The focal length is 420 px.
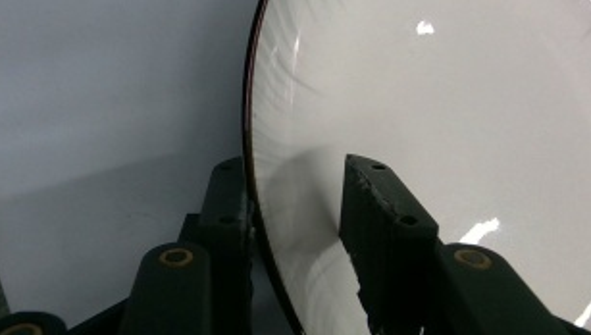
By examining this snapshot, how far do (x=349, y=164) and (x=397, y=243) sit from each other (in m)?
0.028

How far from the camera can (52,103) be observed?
9.9 centimetres

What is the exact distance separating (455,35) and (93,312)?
5.33 inches

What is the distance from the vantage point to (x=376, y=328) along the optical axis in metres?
0.077

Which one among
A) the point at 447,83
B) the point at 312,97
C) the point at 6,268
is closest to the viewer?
the point at 6,268

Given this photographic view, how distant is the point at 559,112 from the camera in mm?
158

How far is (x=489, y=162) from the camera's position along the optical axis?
0.473 feet

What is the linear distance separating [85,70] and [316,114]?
6.2 cm

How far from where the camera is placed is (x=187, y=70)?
0.112m

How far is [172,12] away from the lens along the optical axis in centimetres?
11.3

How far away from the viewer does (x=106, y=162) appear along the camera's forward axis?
0.334ft

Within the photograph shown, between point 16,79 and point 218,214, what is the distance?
66mm

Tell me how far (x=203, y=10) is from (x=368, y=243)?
0.259 feet

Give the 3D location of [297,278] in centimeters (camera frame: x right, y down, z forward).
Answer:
(0.0, 2.9, 10.8)

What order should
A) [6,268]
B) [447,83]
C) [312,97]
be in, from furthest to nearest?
1. [447,83]
2. [312,97]
3. [6,268]

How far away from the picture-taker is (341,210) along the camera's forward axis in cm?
10.8

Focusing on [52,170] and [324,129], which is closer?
[52,170]

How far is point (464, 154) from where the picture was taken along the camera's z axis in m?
0.140

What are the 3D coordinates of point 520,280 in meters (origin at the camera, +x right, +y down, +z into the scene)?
(0.034, 0.017, 0.065)

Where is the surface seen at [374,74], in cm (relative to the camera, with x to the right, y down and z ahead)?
(2.4, -2.8, 12.9)

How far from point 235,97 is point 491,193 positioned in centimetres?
9.0

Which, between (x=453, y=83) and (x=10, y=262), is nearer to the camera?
(x=10, y=262)

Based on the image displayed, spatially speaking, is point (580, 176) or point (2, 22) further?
point (580, 176)
